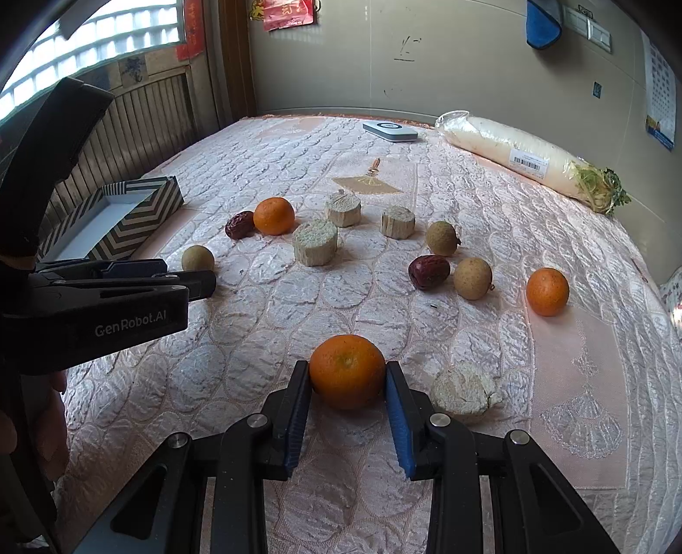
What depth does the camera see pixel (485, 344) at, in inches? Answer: Roughly 5.3 inches.
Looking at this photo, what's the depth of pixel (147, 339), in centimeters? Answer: Roughly 8.1 centimeters.
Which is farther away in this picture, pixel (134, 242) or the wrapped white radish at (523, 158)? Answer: The wrapped white radish at (523, 158).
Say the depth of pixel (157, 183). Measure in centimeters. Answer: Roughly 25.1 centimeters.
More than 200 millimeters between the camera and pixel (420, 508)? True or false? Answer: False.
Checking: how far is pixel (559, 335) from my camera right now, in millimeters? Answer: Roughly 134 millimeters.
